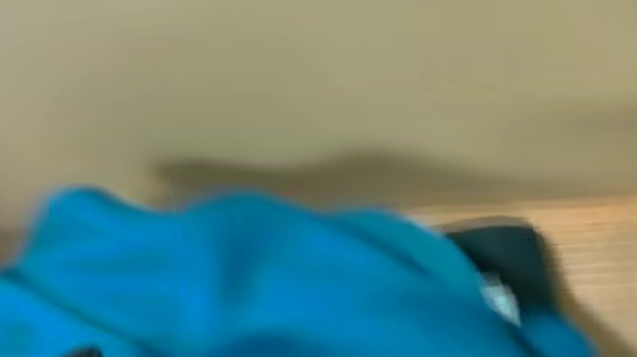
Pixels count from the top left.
Check whether the distance from the camera to point <469, 50> exceeds 100 mm.
yes
Which is at a greater distance from the camera, point <560, 318> or point <609, 76>?
point <560, 318>
Give the depth of point <310, 8> relative to the camera.
215 mm
Give me the depth of point <180, 127>.
311 mm
is point <630, 142> nearer to camera compared to point <603, 242>
yes
